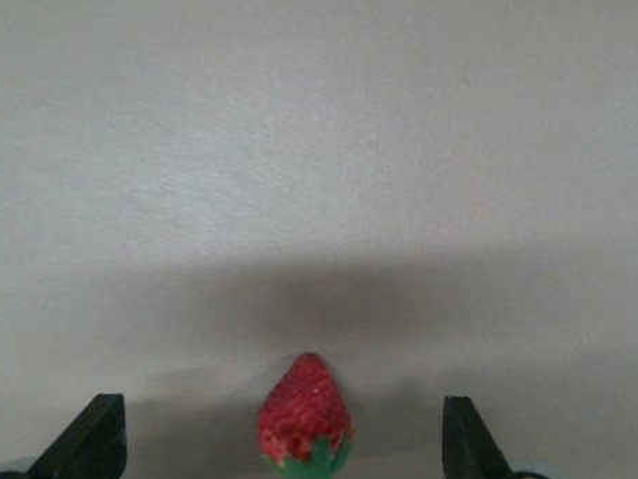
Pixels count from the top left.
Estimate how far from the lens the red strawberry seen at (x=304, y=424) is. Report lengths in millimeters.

The camera is 160 millimeters from the red strawberry seen at (x=304, y=424).

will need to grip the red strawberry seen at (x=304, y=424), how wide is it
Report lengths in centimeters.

Maybe 3.0 centimeters.

